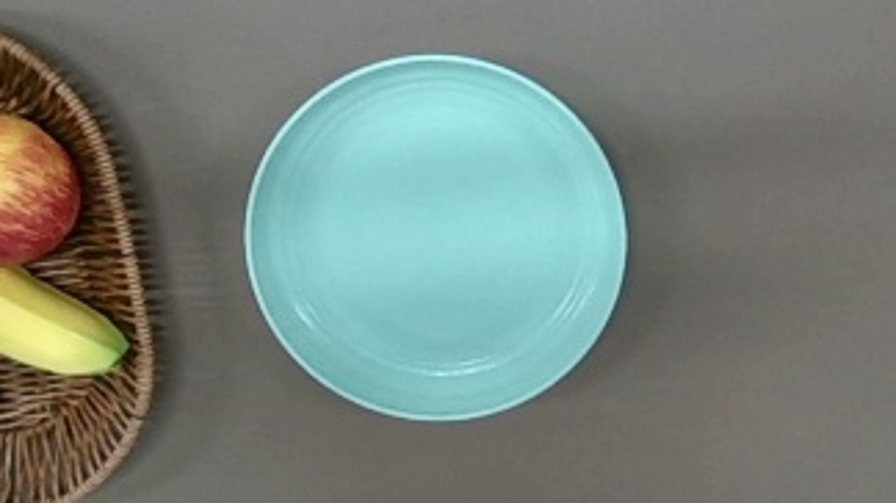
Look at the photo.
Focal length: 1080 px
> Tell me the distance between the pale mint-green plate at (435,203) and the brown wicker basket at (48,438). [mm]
~254 millimetres
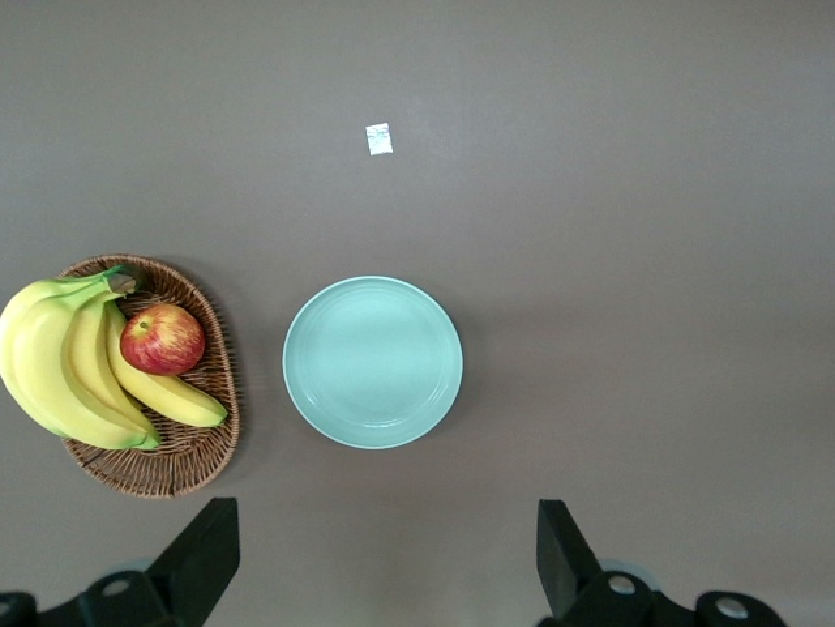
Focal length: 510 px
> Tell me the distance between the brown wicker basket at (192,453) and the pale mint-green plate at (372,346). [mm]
~249 millimetres
